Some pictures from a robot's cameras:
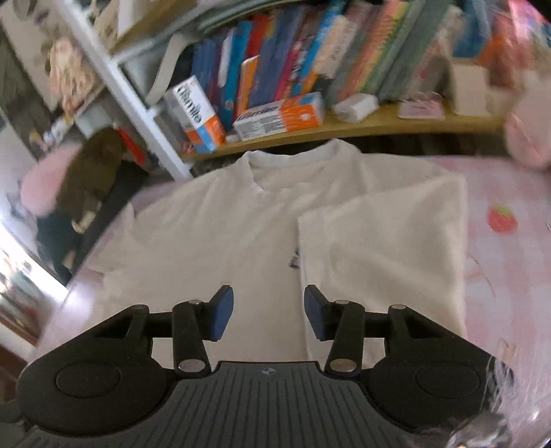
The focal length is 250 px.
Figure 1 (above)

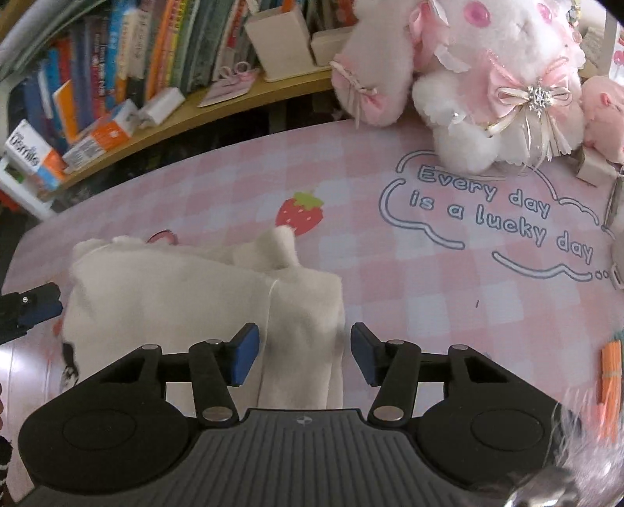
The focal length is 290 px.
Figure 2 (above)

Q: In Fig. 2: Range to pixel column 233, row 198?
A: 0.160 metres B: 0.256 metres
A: B
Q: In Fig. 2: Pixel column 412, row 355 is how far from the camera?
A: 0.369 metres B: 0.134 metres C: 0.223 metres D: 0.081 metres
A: D
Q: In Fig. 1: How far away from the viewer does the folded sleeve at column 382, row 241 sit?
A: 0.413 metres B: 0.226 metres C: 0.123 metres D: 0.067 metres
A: B
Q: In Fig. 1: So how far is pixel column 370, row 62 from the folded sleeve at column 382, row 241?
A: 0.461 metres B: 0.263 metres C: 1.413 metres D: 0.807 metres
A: B
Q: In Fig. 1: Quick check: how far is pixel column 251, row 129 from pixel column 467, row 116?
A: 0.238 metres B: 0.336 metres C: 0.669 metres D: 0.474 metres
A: B
